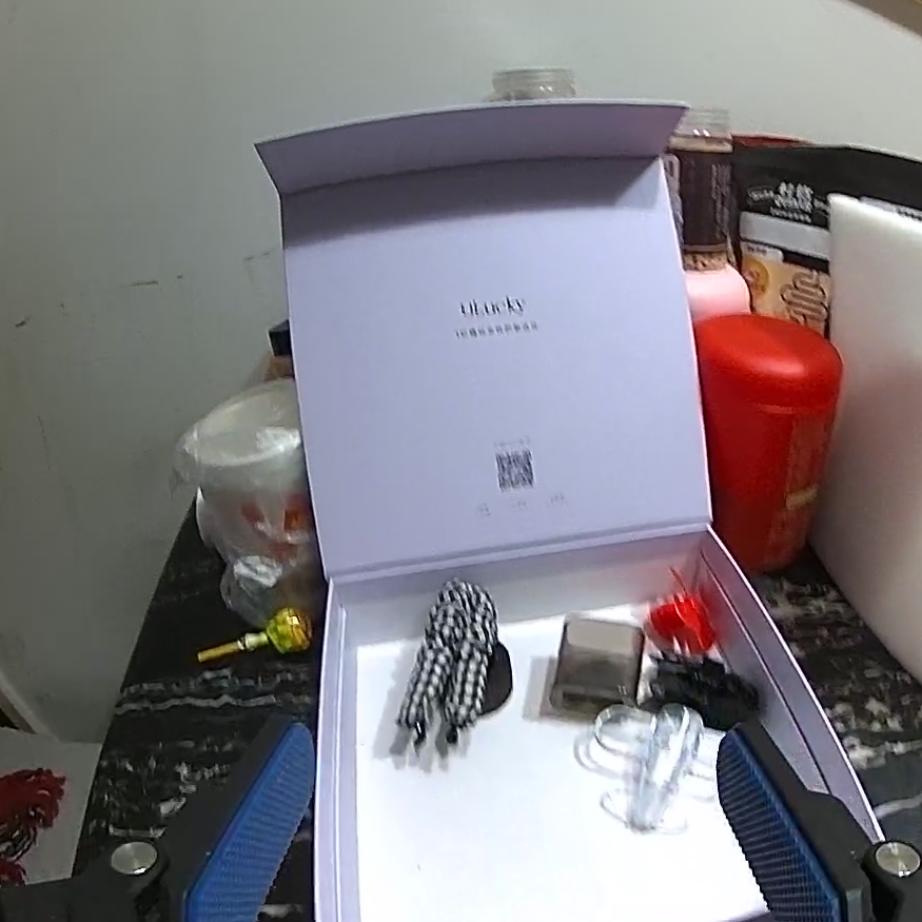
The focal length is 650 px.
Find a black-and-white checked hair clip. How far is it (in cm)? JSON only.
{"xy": [447, 664], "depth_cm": 31.9}
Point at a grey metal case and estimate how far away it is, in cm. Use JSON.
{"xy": [597, 669], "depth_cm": 32.2}
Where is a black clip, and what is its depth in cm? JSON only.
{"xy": [698, 690], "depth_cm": 31.8}
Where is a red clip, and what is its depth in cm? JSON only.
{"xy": [677, 619], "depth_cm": 36.0}
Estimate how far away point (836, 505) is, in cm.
39.0
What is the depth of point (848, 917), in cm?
6.4
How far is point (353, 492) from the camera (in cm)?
34.6
